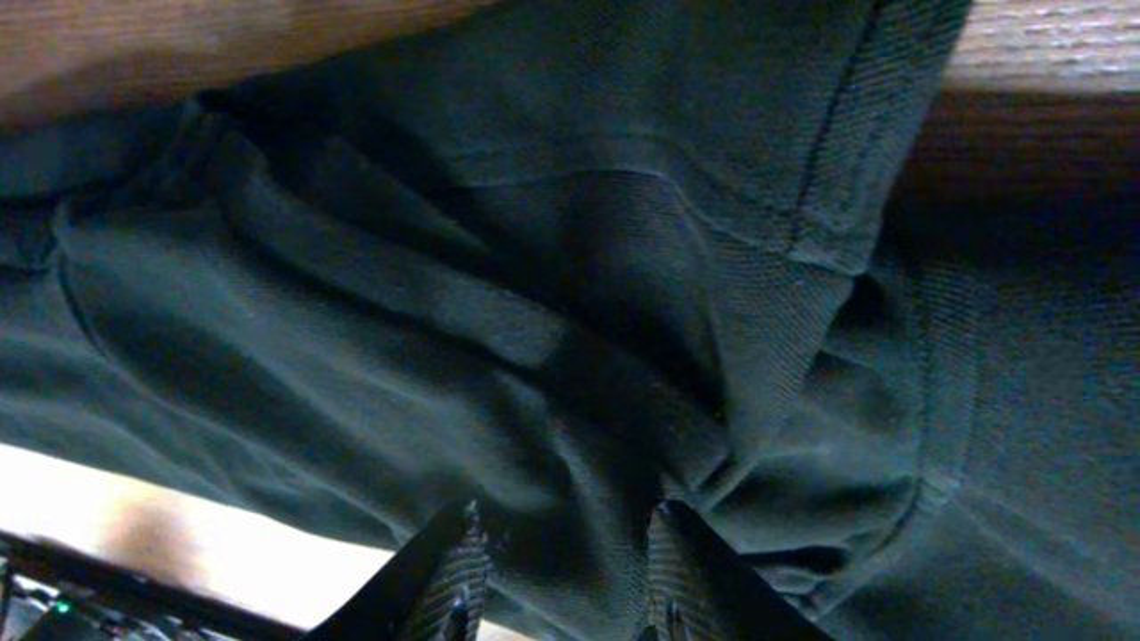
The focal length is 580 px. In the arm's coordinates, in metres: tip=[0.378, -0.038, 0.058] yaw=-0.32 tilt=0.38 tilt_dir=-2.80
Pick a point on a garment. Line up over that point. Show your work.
Garment: pixel (492, 264)
Where the gripper would land: (618, 379)
Offset right in the picture ≈ -0.031 m
Offset up in the picture ≈ 0.017 m
Picture right, in the arm's axes = (cos(yaw), sin(yaw)) = (cos(-0.32), sin(-0.32)) = (0.949, -0.315)
Picture up, in the arm's axes = (-sin(yaw), cos(yaw)) = (0.315, 0.949)
Move = offset right × picture right + offset up × picture up = -0.031 × (0.949, -0.315) + 0.017 × (0.315, 0.949) = (-0.024, 0.026) m
New position = tip + move = (0.378, -0.038) + (-0.024, 0.026) = (0.354, -0.012) m
Distance to move = √((-0.024)² + 0.026²) = 0.035 m
Already lined up (within 0.02 m)? 0.035 ≥ 0.02, so no
